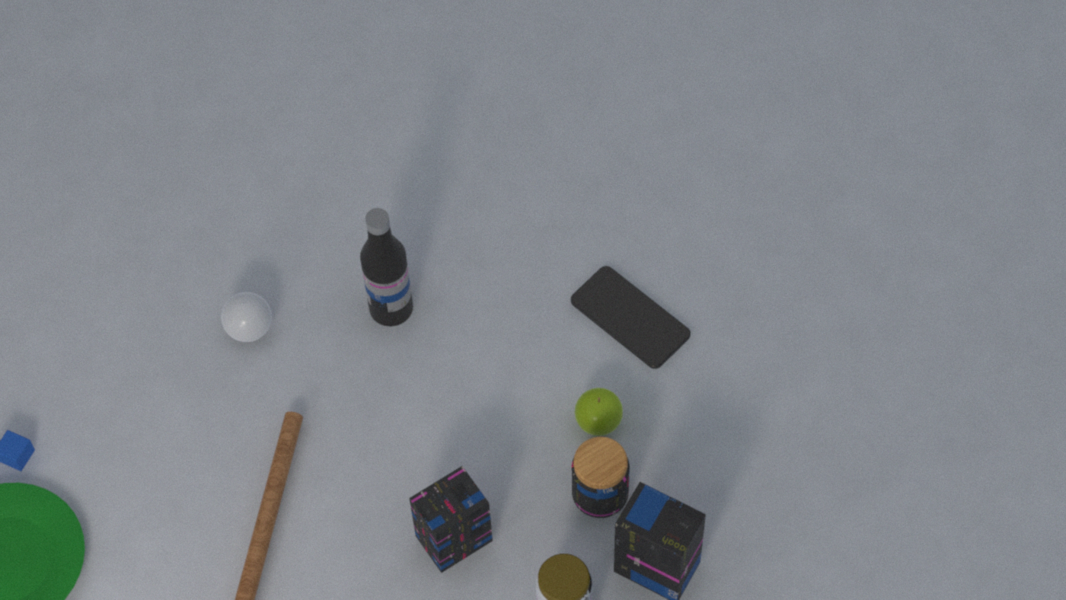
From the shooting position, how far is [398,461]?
2.876 meters

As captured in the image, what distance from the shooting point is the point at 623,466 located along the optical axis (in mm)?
2754

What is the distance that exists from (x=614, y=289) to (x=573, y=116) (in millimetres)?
294

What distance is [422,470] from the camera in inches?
112.97

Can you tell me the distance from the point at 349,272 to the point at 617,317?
37.4 cm

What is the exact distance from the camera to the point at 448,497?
2717mm

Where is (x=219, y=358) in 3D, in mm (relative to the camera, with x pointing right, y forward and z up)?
(-420, 2957, -78)

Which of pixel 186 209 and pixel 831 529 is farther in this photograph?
pixel 186 209

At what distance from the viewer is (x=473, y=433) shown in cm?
289.4

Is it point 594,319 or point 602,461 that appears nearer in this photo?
point 602,461

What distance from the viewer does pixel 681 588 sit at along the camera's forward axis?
9.028ft

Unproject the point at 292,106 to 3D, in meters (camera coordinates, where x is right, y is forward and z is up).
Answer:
(-0.344, 3.154, 0.277)

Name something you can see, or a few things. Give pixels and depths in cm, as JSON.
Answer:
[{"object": "phone", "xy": [630, 317], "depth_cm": 296.5}, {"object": "jar", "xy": [563, 579], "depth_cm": 266.8}]

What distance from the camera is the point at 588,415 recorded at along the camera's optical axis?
112.04 inches

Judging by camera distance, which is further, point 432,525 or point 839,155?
point 839,155

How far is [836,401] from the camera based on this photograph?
9.532 ft

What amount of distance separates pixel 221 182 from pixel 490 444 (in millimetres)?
560

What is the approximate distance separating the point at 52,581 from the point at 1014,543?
1.220 meters
